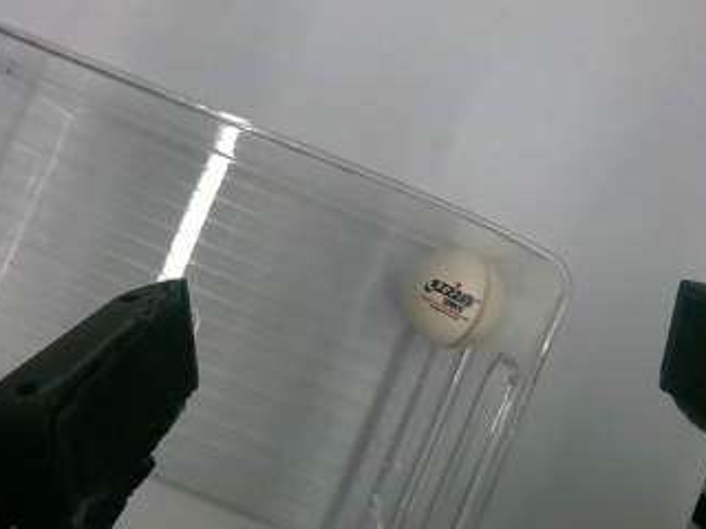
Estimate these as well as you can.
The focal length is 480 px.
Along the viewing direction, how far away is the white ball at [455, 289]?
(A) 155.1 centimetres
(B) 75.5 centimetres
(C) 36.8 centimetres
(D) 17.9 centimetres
D
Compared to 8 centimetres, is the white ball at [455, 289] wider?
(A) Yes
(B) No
B
